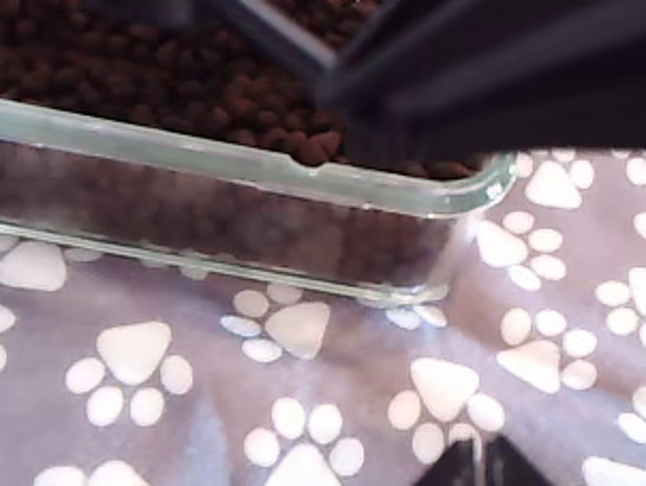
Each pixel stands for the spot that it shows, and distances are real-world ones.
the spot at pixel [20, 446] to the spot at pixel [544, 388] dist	144 millimeters.
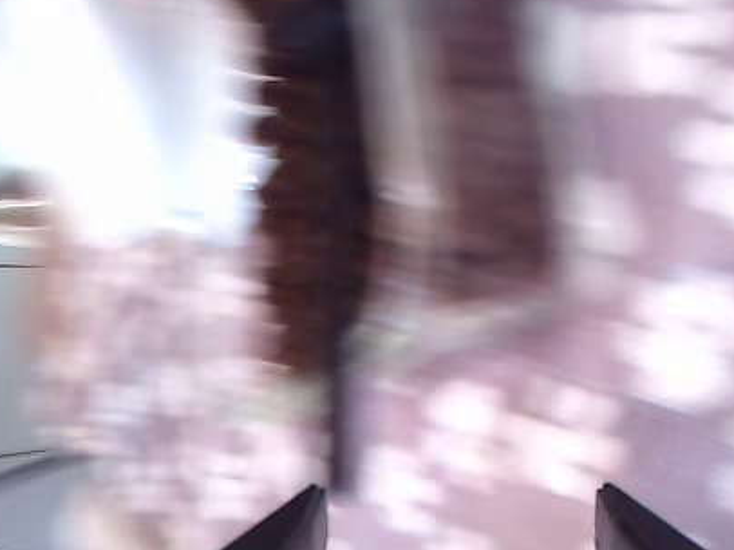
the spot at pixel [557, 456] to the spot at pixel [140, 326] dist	365 millimeters.
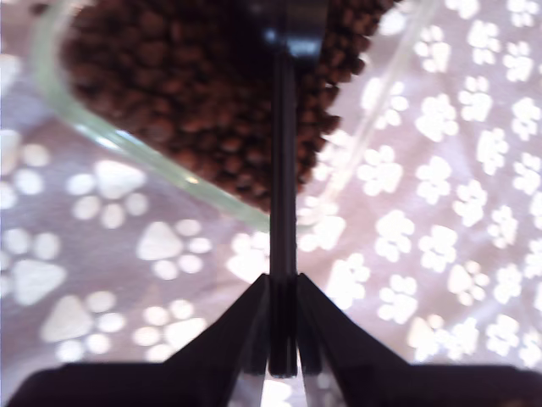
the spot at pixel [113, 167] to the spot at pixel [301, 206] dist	101 millimeters.
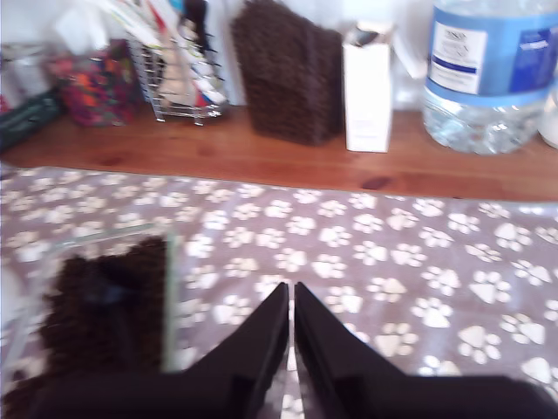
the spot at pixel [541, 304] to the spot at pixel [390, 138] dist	318 millimeters.
